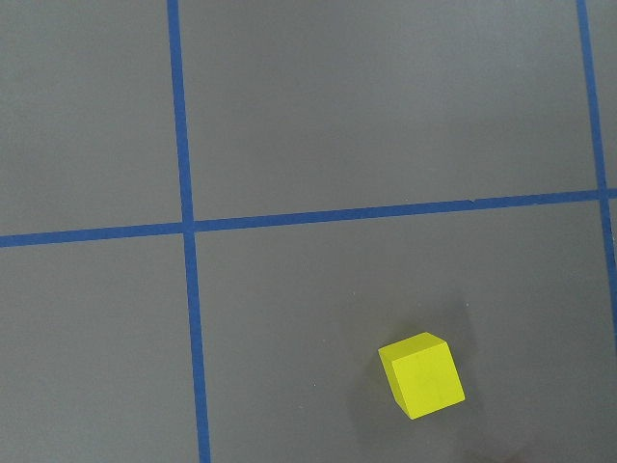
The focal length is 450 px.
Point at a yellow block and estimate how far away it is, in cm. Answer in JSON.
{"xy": [418, 364], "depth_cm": 36.8}
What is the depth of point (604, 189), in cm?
43.8
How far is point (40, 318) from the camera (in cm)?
39.0
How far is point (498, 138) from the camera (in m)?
0.432
